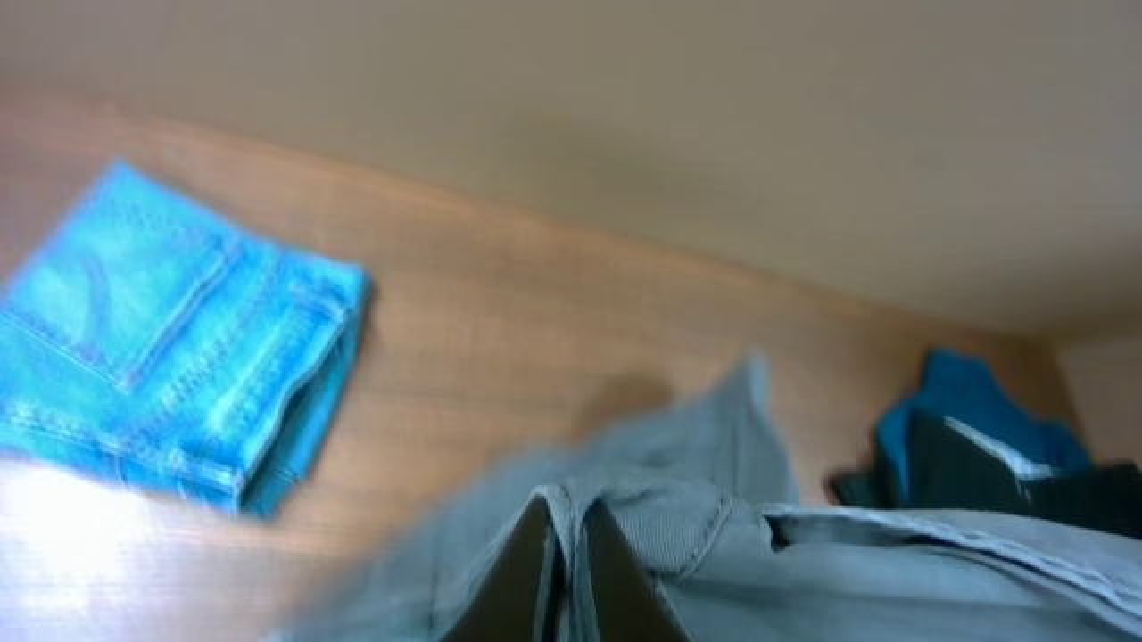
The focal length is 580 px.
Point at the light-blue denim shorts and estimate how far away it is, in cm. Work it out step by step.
Pixel: (181, 327)
Edge pixels: (118, 481), (218, 216)
Size in the image = √((218 - 118)² + (481 - 216)²) = 283 px
Real size ≈ 22.4 cm
Depth = focal length · real size / size in the image = 580 · 22.4 / 283 = 45.9 cm
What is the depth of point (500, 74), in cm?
48.0
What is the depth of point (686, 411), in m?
0.637
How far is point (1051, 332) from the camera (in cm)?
89.0
